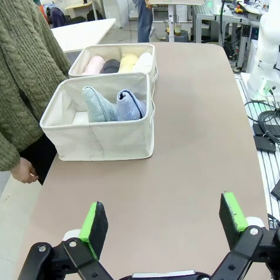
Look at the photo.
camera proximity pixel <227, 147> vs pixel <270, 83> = Pixel <227, 147>
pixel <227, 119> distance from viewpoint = 64.9 cm
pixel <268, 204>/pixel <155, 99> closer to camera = Pixel <268, 204>
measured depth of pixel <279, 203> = 57.4 cm
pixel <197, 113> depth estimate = 67.5 cm
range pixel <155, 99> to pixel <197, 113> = 15.8 cm
